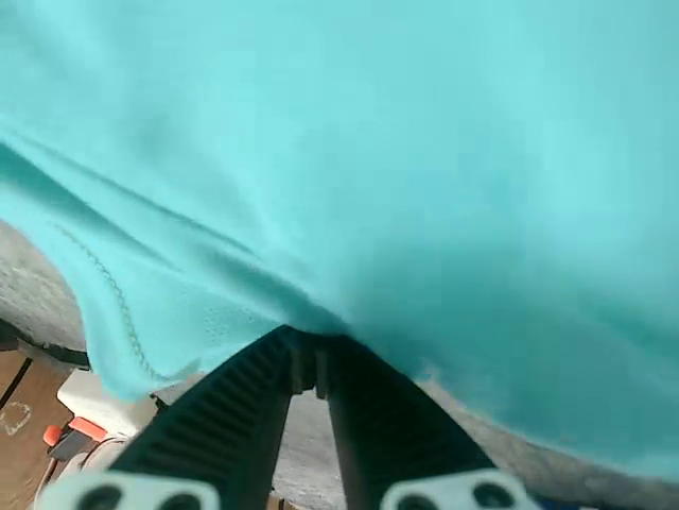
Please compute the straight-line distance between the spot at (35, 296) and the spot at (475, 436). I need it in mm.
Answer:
About 169 millimeters
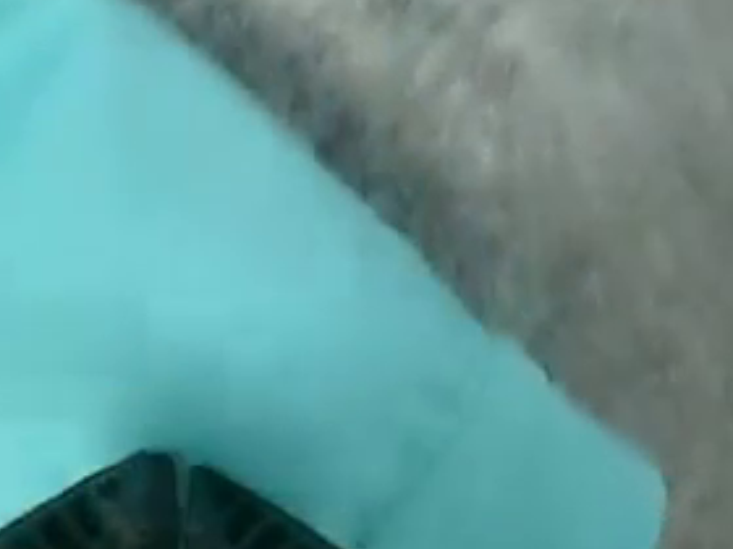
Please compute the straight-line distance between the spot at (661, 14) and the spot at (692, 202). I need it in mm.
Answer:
About 25 millimeters
